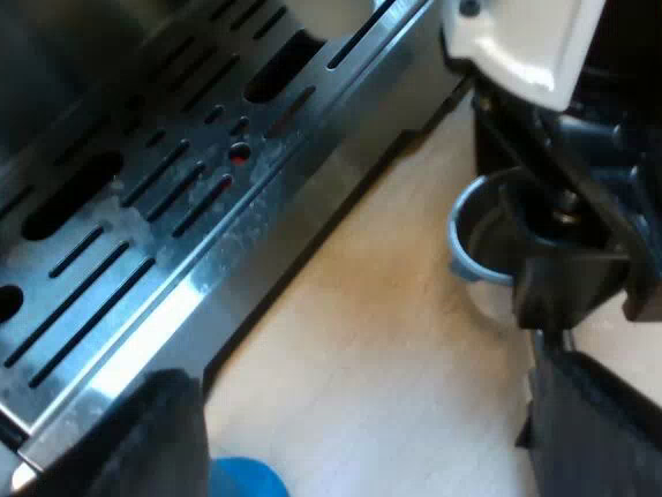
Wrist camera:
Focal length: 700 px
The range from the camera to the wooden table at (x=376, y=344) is 31.3 cm.
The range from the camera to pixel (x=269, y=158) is 30.9 cm.
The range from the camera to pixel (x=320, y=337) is 32.0 cm.
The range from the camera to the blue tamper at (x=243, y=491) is 25.6 cm.
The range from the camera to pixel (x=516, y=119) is 19.1 cm.
